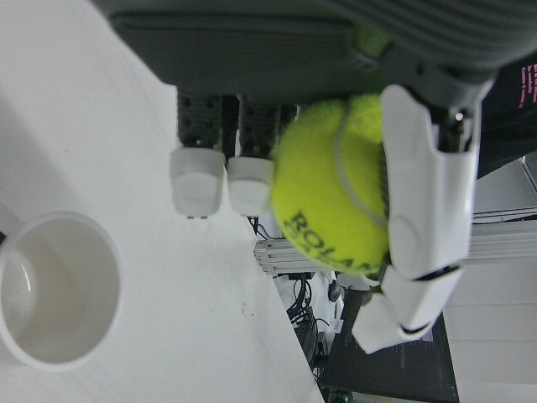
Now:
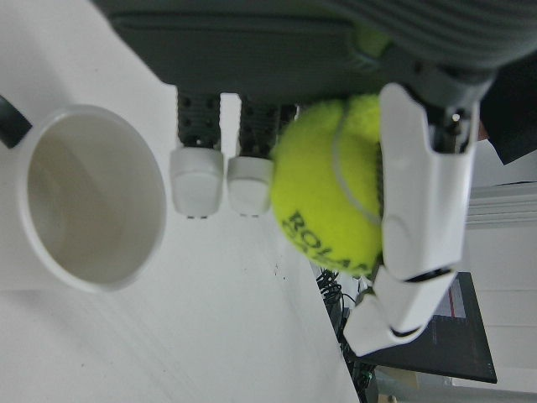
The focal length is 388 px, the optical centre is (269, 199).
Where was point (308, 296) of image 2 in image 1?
[277, 329]
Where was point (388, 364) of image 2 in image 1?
[359, 390]
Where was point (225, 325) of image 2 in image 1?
[191, 367]
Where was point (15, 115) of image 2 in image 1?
out of view
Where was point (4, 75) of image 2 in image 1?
out of view
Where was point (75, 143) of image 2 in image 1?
[44, 233]
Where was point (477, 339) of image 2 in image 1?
[442, 363]
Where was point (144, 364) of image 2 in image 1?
out of view
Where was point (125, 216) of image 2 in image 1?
[88, 291]
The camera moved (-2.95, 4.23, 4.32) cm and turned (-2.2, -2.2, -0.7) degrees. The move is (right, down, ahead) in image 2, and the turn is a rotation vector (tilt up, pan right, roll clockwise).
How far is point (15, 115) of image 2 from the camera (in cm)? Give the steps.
Same point in image 1: out of view, so can't triangulate
Depth by eye ≈ 16.6 cm
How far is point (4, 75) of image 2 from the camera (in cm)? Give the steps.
Same point in image 1: out of view, so can't triangulate
Depth by eye ≈ 24.2 cm
